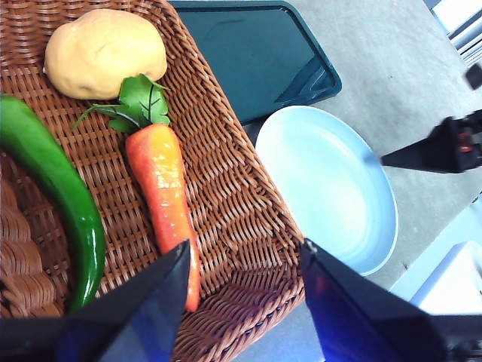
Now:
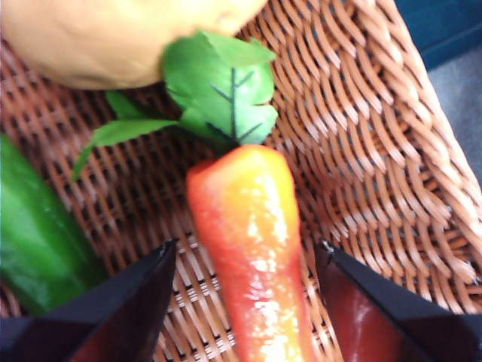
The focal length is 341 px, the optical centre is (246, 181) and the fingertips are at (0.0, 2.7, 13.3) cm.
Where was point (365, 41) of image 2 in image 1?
[206, 92]
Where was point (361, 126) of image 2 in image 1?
[208, 127]
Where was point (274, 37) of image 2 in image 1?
[166, 93]
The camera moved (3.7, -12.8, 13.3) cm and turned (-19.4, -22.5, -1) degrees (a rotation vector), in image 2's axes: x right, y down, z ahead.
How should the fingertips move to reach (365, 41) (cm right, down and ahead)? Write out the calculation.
Match in image 1: (206, 92)
Lens distortion: small
Without the rotation = (206, 92) rotated by (19.4, 22.5, 1) degrees = (352, -57)
Parallax in y = -57 − 41 = -98 px
Pixels from centre = -57 − 181 = -238 px
Depth = (focal length × move down − pixels from centre × move ahead) ÷ parallax = (341 × (-12.8) − (-238) × 13.3) ÷ (-98) = (-4364.8 − (-3165.4)) ÷ (-98) = -1199.4 ÷ (-98) = 12.2 cm
Right of the camera = (x − centre x) × depth ÷ focal length = (365 − 246) × 12.2 ÷ 341 = 4.3 cm
Down from the camera = (y − centre y) × depth ÷ focal length = (41 − 181) × 12.2 ÷ 341 = -5.0 cm
Offset = (right, down, depth) − fingertips = (4.3, -5.0, 12.2) − (0.0, 2.7, 13.3) = (4.3, -7.7, -1.1) cm
Between the fingers? no
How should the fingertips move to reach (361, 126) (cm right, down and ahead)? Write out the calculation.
Match in image 1: (208, 127)
Lens distortion: small
Without the rotation = (208, 127) rotated by (19.4, 22.5, 1) degrees = (352, -9)
Parallax in y = -9 − 126 = -135 px
Pixels from centre = -9 − 181 = -190 px
Depth = (focal length × move down − pixels from centre × move ahead) ÷ parallax = (341 × (-12.8) − (-190) × 13.3) ÷ (-135) = (-4364.8 − (-2527)) ÷ (-135) = -1837.8 ÷ (-135) = 13.6 cm
Right of the camera = (x − centre x) × depth ÷ focal length = (361 − 246) × 13.6 ÷ 341 = 4.6 cm
Down from the camera = (y − centre y) × depth ÷ focal length = (126 − 181) × 13.6 ÷ 341 = -2.2 cm
Offset = (right, down, depth) − fingertips = (4.6, -2.2, 13.6) − (0.0, 2.7, 13.3) = (4.6, -4.9, 0.3) cm
Between the fingers? no
